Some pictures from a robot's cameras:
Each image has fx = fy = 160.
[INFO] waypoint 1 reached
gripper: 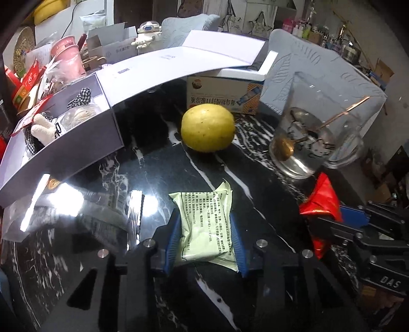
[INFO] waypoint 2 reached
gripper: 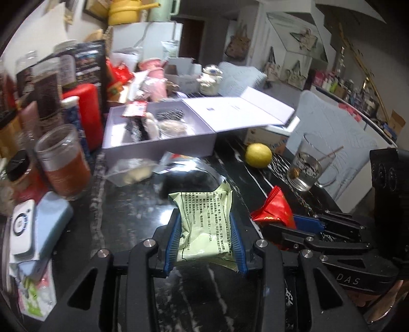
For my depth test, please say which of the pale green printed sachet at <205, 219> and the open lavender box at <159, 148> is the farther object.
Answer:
The open lavender box.
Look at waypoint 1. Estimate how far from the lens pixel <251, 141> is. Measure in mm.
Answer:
About 208 millimeters.
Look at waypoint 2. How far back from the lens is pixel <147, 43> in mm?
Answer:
About 475 millimeters.
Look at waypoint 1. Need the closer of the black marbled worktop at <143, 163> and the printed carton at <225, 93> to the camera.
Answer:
The black marbled worktop.
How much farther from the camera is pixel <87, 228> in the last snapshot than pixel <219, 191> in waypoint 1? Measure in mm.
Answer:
50 millimeters.
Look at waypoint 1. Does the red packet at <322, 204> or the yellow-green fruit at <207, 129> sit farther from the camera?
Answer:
The yellow-green fruit.
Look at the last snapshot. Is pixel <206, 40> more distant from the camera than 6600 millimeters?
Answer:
Nope.
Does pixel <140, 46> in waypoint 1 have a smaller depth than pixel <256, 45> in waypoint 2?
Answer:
Yep.
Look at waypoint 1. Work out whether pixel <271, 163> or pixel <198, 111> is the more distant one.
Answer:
Pixel <271, 163>.
